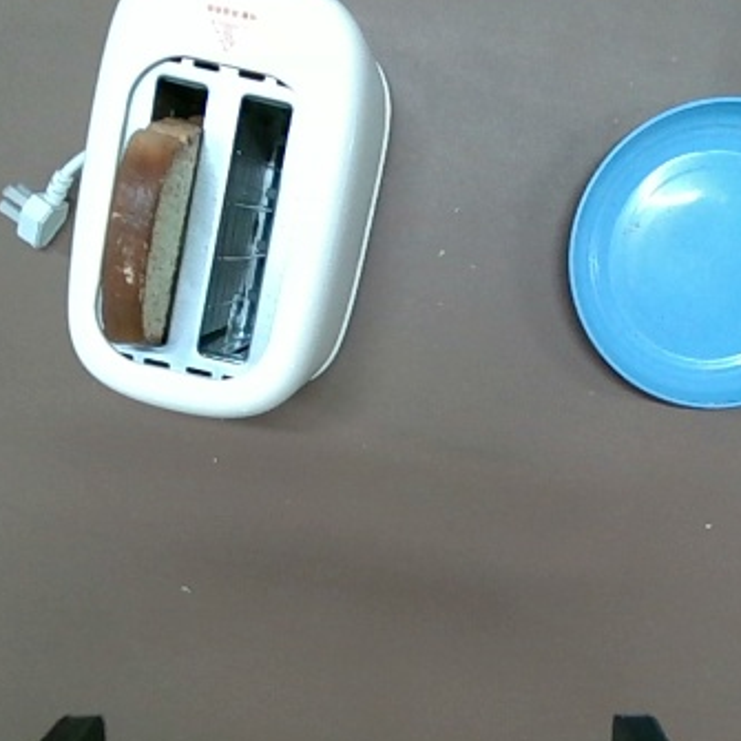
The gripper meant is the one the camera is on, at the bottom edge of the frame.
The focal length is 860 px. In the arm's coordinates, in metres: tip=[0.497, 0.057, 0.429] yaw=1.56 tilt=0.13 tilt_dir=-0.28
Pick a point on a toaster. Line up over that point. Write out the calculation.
Toaster: pixel (224, 45)
Spot straight below the gripper: (423, 364)
Gap right in the image ≈ -0.086 m
Gap up in the image ≈ 0.179 m
Image right, in the arm's axes = (cos(yaw), sin(yaw)) = (cos(1.56), sin(1.56)) = (0.011, 1.000)
Image up, in the arm's axes = (-sin(yaw), cos(yaw)) = (-1.000, 0.011)
Move = gap right × image right + gap up × image up = -0.086 × (0.011, 1.000) + 0.179 × (-1.000, 0.011) = (-0.180, -0.084) m
New position = tip + move = (0.497, 0.057) + (-0.180, -0.084) = (0.317, -0.027) m
Length of the move = √((-0.180)² + (-0.084)²) = 0.199 m
Lined up already (within 0.02 m)? 0.199 ≥ 0.02, so no
